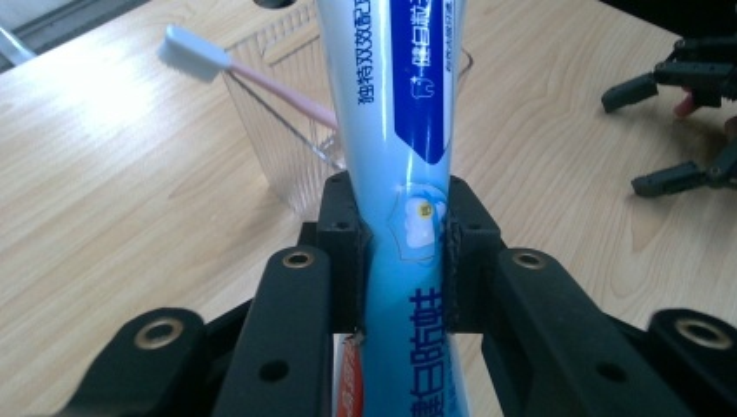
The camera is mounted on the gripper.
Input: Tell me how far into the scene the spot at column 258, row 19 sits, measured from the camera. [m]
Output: Roughly 0.383 m
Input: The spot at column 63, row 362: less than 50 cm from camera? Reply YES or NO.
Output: YES
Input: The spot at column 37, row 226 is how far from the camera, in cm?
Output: Roughly 26.0 cm
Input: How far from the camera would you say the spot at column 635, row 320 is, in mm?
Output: Roughly 252 mm
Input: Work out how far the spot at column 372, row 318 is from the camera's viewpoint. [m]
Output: Roughly 0.085 m
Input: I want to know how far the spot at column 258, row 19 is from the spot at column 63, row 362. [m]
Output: Roughly 0.334 m
